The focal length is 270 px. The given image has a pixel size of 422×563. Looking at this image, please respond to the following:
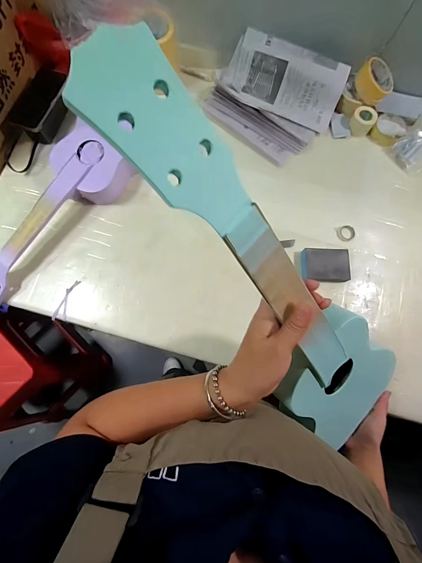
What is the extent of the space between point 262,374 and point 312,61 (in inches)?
30.05

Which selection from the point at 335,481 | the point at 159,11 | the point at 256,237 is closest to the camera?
the point at 256,237

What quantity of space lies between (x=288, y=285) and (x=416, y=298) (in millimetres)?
541

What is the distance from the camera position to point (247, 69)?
26.75 inches

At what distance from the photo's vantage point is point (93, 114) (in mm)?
153

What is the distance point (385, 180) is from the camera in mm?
637

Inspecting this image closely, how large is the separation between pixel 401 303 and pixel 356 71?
1.860 feet

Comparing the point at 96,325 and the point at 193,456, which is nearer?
the point at 193,456

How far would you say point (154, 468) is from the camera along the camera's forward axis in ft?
0.683

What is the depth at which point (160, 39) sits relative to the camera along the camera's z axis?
1.950ft

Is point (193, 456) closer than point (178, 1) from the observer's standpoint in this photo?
Yes

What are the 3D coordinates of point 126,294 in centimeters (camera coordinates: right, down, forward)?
(-18.4, 2.8, 59.1)

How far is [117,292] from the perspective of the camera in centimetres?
59.0

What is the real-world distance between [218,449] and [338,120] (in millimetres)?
798

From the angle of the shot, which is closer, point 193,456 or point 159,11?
point 193,456

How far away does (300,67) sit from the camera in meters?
0.658

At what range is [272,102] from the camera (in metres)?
0.682

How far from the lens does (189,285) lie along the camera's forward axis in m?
0.586

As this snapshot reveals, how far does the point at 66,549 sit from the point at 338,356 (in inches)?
12.16

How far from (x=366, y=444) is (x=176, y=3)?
1018 millimetres

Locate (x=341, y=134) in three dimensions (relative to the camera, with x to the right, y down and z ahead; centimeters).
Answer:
(33.9, -38.1, 70.3)

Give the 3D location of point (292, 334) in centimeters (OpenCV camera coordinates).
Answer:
(7.4, 4.9, 24.6)

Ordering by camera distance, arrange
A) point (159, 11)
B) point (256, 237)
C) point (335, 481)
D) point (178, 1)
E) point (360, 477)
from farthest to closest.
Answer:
point (178, 1)
point (159, 11)
point (360, 477)
point (335, 481)
point (256, 237)
